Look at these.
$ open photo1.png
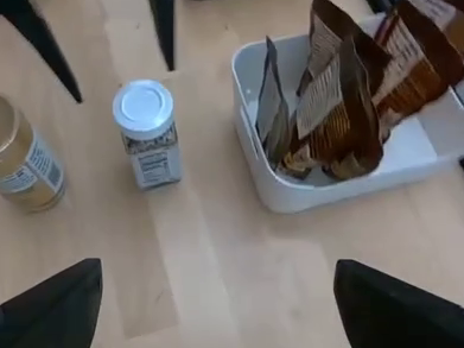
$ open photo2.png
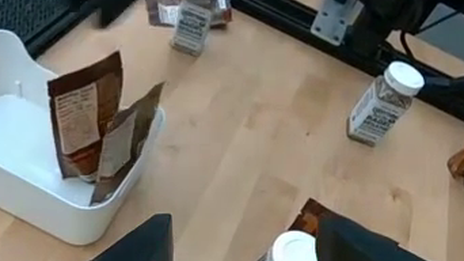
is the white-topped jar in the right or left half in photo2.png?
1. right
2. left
1. right
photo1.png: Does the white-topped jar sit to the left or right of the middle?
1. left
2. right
1. left
